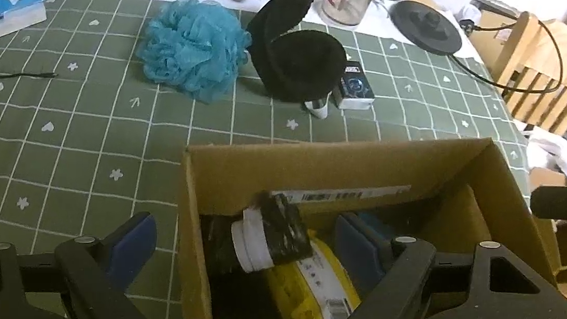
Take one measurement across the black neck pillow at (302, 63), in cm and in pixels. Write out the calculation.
Actual size ≈ 13.5 cm
Edges: (269, 1), (321, 98)
Size in the image = sqrt((321 - 269)^2 + (98 - 1)^2) = 110 px
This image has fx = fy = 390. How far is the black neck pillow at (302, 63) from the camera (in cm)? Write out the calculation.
Depth = focal length * actual size / size in the image = 390 * 13.5 / 110 = 47.9 cm
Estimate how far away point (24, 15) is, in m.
0.48
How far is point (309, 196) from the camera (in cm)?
28.3
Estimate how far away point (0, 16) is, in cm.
45.8
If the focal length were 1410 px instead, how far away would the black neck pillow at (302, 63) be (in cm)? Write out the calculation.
Depth = focal length * actual size / size in the image = 1410 * 13.5 / 110 = 173.0 cm
